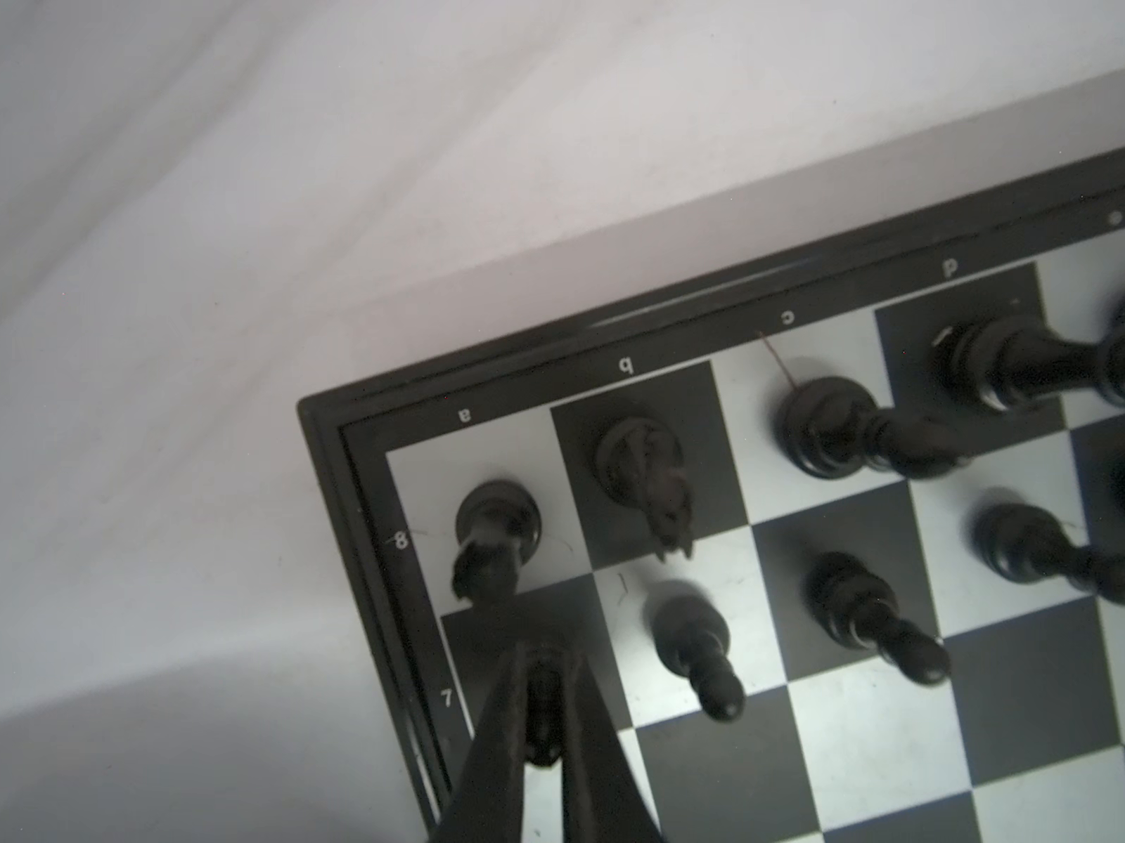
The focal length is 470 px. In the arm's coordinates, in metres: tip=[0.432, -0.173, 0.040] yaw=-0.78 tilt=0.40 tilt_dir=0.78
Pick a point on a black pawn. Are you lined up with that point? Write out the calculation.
Black pawn: at (542, 707)
Where the gripper would land: (541, 651)
Offset right in the picture ≈ 0.000 m
Offset up in the picture ≈ 0.000 m
Picture right, in the arm's axes = (cos(yaw), sin(yaw)) = (cos(-0.78), sin(-0.78)) = (0.711, -0.703)
Picture up, in the arm's axes = (-sin(yaw), cos(yaw)) = (0.703, 0.711)
Move = offset right × picture right + offset up × picture up = 0.000 × (0.711, -0.703) + 0.000 × (0.703, 0.711) = (0.000, 0.000) m
Goal = tip + move = (0.432, -0.173) + (0.000, 0.000) = (0.432, -0.173) m
Distance to move = √(0.000² + 0.000²) = 0.000 m
Lined up (within 0.02 m)? 0.000 < 0.02, so yes
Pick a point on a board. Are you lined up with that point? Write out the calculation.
Board: at (885, 730)
Where the gripper would land: (541, 651)
Offset right in the picture ≈ 0.079 m
Offset up in the picture ≈ -0.019 m
Picture right, in the arm's axes = (cos(yaw), sin(yaw)) = (cos(-0.78), sin(-0.78)) = (0.711, -0.703)
Picture up, in the arm's axes = (-sin(yaw), cos(yaw)) = (0.703, 0.711)
Move = offset right × picture right + offset up × picture up = 0.079 × (0.711, -0.703) + (-0.019) × (0.703, 0.711) = (0.043, -0.069) m
Goal = tip + move = (0.432, -0.173) + (0.043, -0.069) = (0.475, -0.242) m
Distance to move = √(0.043² + (-0.069)²) = 0.081 m
Lined up (within 0.02 m)? 0.081 ≥ 0.02, so no
